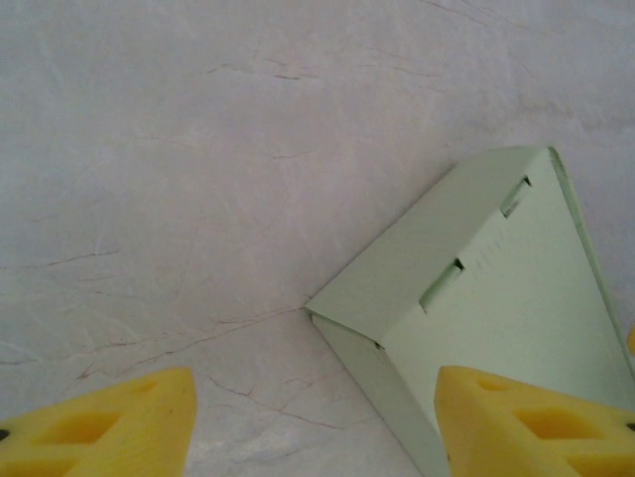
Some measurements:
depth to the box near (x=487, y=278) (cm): 12.5
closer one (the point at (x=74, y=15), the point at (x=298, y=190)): point at (x=74, y=15)
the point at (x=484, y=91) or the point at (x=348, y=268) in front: point at (x=348, y=268)
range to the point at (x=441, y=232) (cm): 13.2
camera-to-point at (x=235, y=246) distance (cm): 12.6
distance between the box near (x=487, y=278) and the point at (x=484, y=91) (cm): 10.7
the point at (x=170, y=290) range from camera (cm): 11.6
